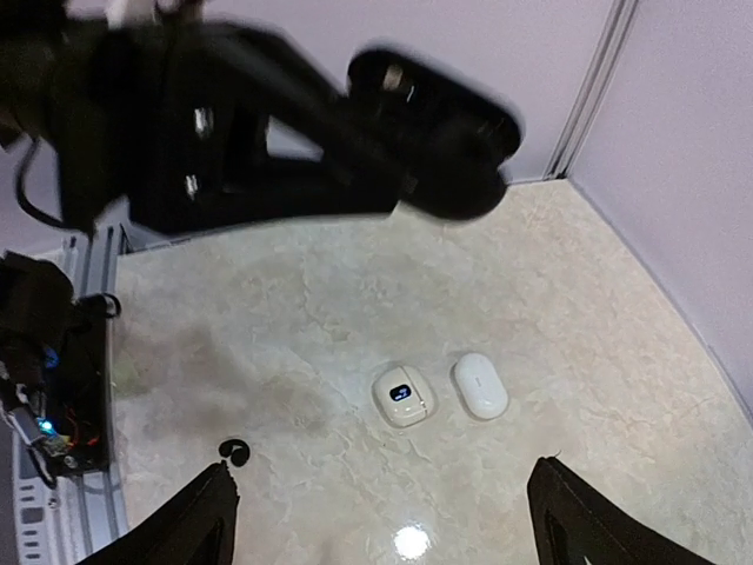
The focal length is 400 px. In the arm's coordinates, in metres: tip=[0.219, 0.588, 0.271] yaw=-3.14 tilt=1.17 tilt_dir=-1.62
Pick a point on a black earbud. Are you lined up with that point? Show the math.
Black earbud: pixel (237, 450)
Where the gripper would land if lowered straight down: (350, 548)
Error right in the image ≈ -0.099 m
Error up in the image ≈ 0.077 m
Image right, in the arm's axes = (cos(yaw), sin(yaw)) = (cos(-3.14), sin(-3.14)) = (-1.000, -0.002)
Image up, in the arm's axes = (-sin(yaw), cos(yaw)) = (0.002, -1.000)
Move = error right × image right + error up × image up = -0.099 × (-1.000, -0.002) + 0.077 × (0.002, -1.000) = (0.099, -0.077) m
New position = tip + move = (0.219, 0.588) + (0.099, -0.077) = (0.318, 0.511) m
Distance to move = √(0.099² + (-0.077)²) = 0.125 m
Lined up (within 0.02 m)? 0.125 ≥ 0.02, so no
